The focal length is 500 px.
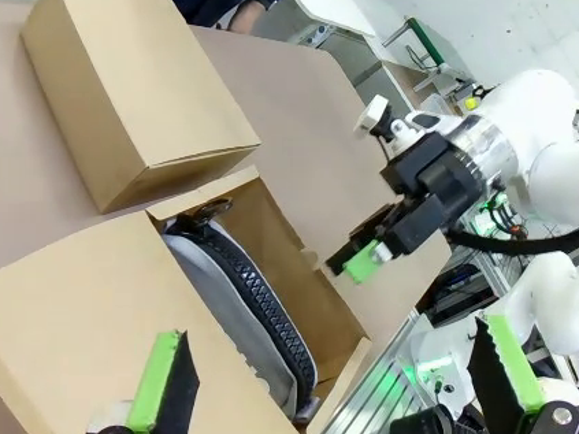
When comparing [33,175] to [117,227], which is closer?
[117,227]

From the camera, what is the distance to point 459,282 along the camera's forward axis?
2239mm

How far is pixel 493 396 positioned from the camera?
11.6cm

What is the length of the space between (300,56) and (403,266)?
489 millimetres

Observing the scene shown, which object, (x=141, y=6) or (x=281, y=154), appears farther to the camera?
(x=281, y=154)

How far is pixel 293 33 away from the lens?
1.661 m

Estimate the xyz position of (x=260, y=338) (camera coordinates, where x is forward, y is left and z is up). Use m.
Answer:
(0.415, 0.025, -0.104)

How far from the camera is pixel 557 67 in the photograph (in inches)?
117.83

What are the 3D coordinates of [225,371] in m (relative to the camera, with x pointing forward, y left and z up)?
(0.360, 0.049, -0.116)

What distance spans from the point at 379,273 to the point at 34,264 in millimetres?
633

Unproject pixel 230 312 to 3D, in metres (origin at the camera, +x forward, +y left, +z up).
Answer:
(0.409, 0.049, -0.080)

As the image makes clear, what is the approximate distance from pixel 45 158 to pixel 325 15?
3.829 ft

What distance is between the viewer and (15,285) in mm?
257

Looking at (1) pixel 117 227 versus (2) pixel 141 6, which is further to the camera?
(2) pixel 141 6

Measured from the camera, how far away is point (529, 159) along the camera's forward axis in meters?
0.499

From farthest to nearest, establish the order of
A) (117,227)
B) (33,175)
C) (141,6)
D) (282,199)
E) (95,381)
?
(282,199)
(141,6)
(33,175)
(117,227)
(95,381)

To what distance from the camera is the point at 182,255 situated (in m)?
0.402

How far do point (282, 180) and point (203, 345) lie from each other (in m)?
0.416

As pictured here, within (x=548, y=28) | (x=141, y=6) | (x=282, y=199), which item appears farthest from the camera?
(x=548, y=28)

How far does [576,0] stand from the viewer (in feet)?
9.194

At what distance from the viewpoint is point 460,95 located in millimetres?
2658

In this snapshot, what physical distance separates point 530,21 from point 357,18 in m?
2.069

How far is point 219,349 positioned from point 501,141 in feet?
1.152
